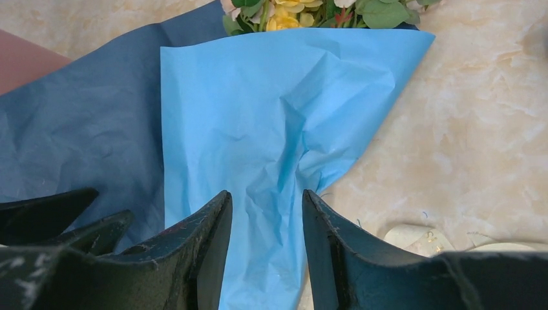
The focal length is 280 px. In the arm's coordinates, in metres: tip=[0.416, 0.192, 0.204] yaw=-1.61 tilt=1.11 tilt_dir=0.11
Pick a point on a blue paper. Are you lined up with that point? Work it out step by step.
Blue paper: at (278, 97)
Spot straight below the gripper: (315, 208)
Offset right in the image ≈ -0.023 m
Offset up in the image ≈ 0.107 m
Image right, in the arm's axes = (cos(yaw), sin(yaw)) = (cos(-1.61), sin(-1.61)) = (-0.039, -0.999)
Image up, in the arm's axes = (-sin(yaw), cos(yaw)) = (0.999, -0.039)
Move = offset right × image right + offset up × image up = -0.023 × (-0.039, -0.999) + 0.107 × (0.999, -0.039) = (0.108, 0.019) m
Target = tip + move = (0.416, 0.192) + (0.108, 0.019) = (0.524, 0.211) m
Length of the move = √(0.108² + 0.019²) = 0.110 m
Lined up (within 0.02 m)? 0.110 ≥ 0.02, so no
